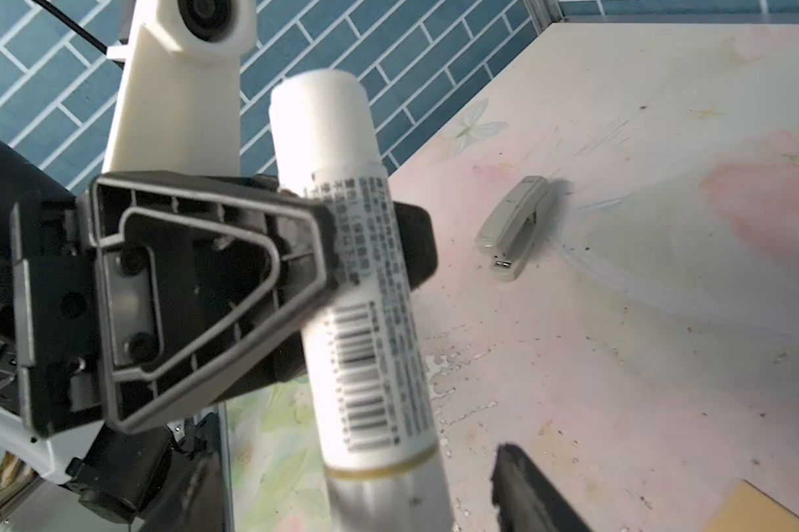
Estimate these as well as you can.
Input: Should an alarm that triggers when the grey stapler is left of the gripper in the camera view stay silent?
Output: yes
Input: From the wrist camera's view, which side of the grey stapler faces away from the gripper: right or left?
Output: right
